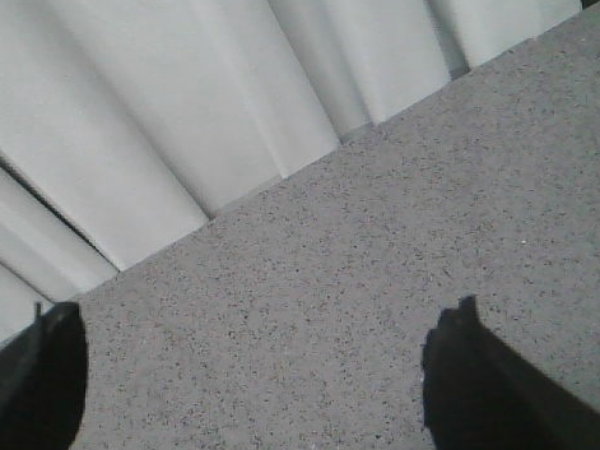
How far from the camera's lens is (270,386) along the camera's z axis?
20.15 inches

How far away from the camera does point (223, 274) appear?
1.950 feet

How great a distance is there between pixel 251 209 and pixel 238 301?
105 millimetres

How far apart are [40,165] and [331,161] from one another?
280mm

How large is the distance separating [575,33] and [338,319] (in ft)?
1.24

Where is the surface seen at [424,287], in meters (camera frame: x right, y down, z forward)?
(0.100, 0.050, 0.521)

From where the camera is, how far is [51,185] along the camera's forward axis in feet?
1.73

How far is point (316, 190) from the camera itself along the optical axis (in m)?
0.62

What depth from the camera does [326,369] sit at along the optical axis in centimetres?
50.6

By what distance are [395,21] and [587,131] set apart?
0.632ft

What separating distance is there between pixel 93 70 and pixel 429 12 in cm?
31.8

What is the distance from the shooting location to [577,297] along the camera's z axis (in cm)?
47.9

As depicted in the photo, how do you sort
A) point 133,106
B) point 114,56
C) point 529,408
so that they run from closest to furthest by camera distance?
1. point 529,408
2. point 114,56
3. point 133,106

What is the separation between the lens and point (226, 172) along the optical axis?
63.2 cm

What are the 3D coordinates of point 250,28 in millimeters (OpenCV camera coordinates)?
(-40, -160, 500)

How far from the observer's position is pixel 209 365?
1.772 ft

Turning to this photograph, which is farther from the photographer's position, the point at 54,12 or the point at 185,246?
the point at 185,246

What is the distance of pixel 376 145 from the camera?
63.0 centimetres

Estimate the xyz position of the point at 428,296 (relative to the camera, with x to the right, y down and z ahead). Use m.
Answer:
(0.102, 0.056, 0.516)

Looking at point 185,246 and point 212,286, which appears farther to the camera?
point 185,246

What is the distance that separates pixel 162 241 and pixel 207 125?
0.13 m

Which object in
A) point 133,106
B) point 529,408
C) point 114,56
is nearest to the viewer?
point 529,408

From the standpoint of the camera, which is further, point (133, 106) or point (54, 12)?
point (133, 106)
